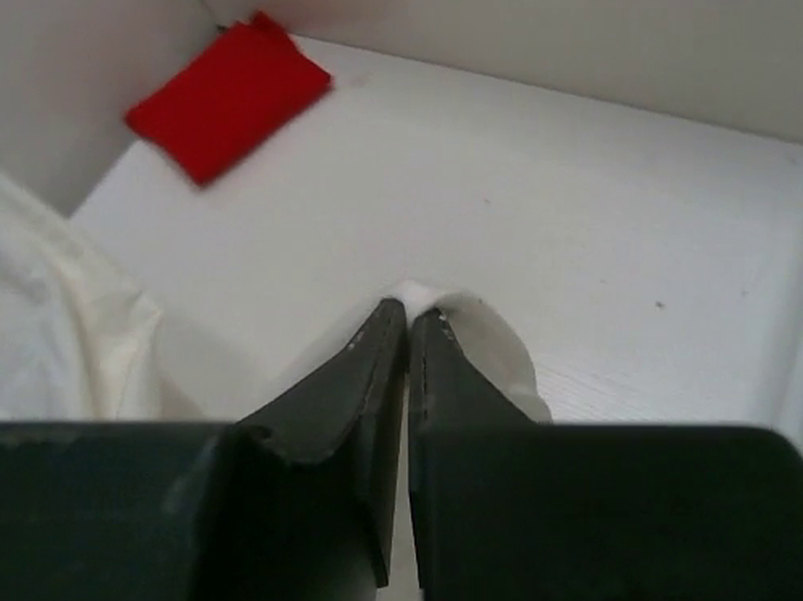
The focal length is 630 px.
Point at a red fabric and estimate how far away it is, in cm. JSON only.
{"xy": [250, 82], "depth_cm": 83.2}
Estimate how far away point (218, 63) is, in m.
0.869
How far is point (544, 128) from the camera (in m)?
0.703
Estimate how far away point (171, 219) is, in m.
0.765
